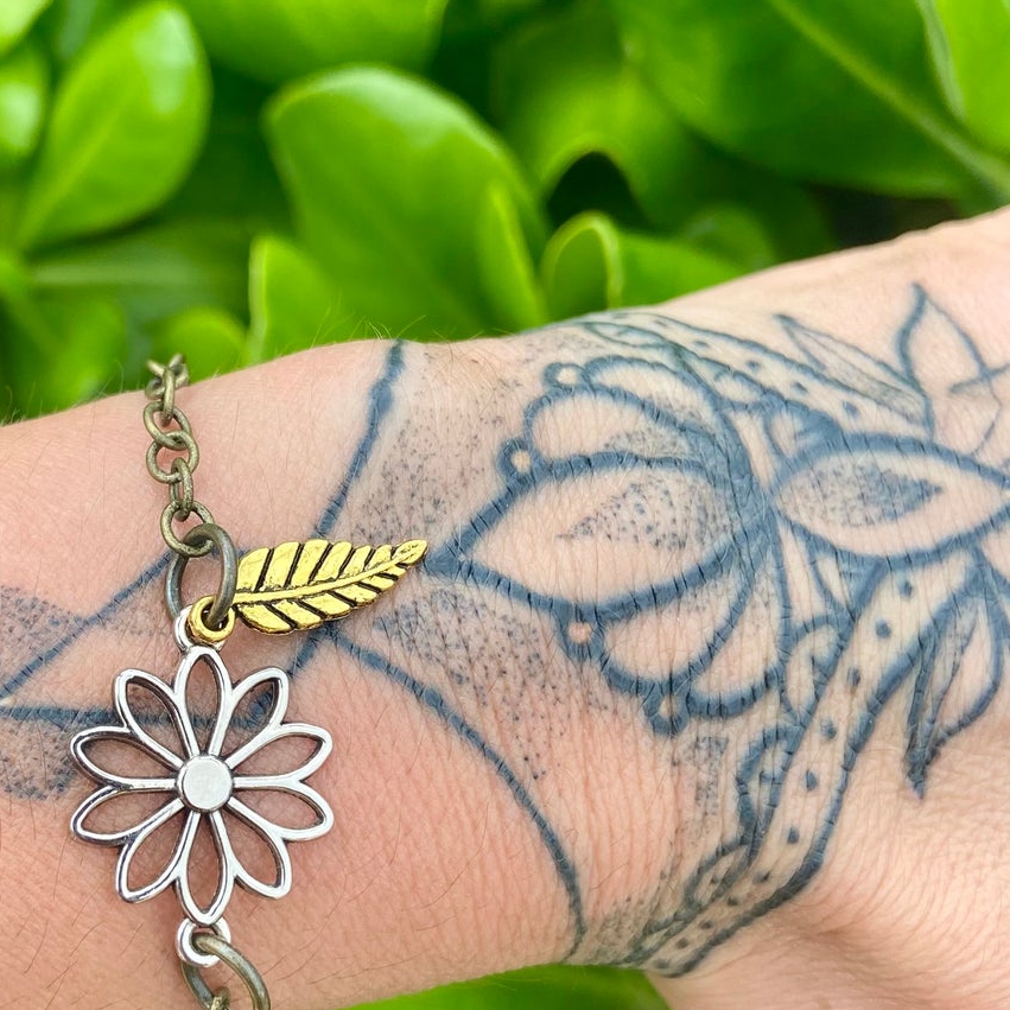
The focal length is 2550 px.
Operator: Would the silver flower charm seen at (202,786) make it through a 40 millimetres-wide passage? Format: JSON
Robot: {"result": true}
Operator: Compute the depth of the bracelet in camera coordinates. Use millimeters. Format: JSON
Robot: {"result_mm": 204}
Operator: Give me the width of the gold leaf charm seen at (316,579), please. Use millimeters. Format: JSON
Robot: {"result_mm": 7}
